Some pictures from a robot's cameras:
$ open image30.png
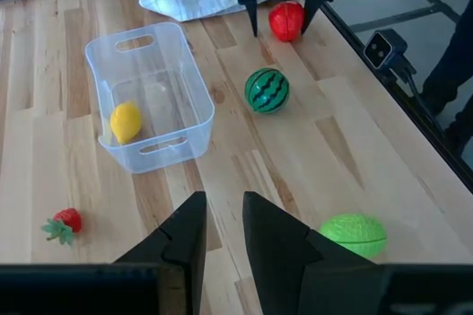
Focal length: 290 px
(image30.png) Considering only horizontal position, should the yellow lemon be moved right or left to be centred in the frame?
right
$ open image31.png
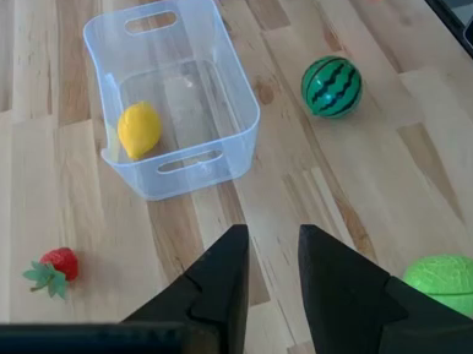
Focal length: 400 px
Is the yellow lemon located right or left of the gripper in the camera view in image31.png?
left
